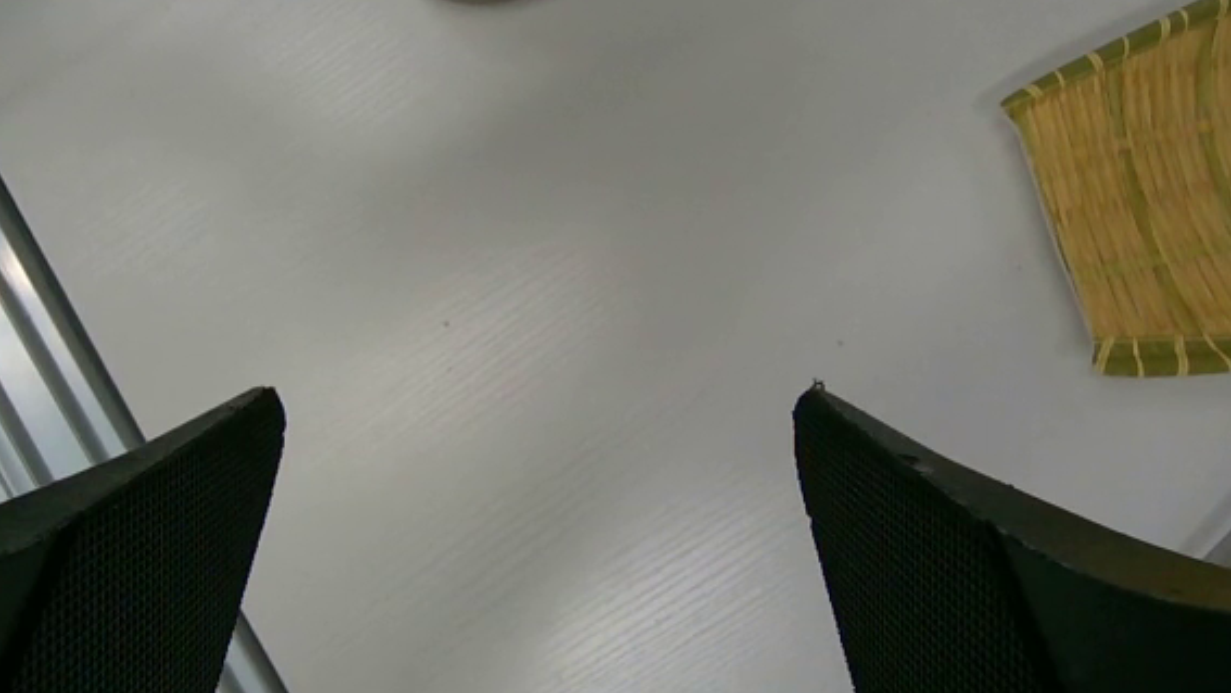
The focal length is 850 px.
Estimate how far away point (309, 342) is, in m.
0.41
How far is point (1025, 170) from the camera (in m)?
0.39
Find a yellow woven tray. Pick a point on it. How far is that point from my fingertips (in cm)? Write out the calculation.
Where the fingertips would meet: pixel (532, 403), depth ≈ 14.9 cm
Yellow woven tray: pixel (1134, 133), depth ≈ 37.0 cm
Ahead = object depth − fingertip depth = 37.0 − 14.9 = 22.1 cm
Right of the fingertips ≈ 25.9 cm
Down from the fingertips ≈ -8.8 cm
Distance = √(ahead² + right² + down²) = √(22.1² + 25.9² + (-8.8)²) = 35.2 cm
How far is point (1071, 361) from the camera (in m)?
0.38
